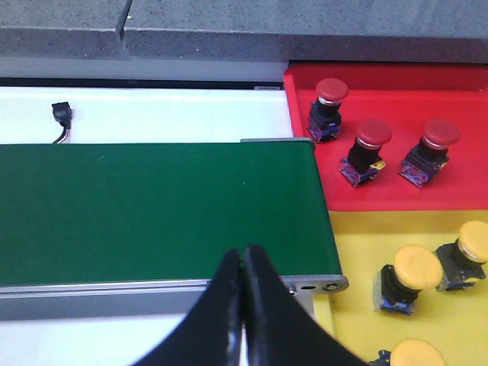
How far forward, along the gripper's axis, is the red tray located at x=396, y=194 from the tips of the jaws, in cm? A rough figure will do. 30 centimetres
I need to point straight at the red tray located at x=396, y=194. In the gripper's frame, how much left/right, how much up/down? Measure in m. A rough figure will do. right by 0.17 metres, then down by 0.10 metres
